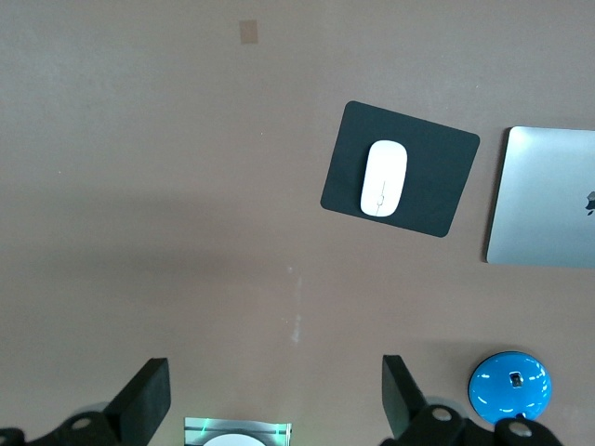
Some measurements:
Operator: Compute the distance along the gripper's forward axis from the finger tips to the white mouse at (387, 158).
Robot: 0.364 meters or so.
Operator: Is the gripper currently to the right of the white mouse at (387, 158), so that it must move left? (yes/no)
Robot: No.
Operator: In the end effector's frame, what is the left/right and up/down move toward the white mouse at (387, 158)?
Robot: Move the gripper 0.134 meters to the right and 0.129 meters up.
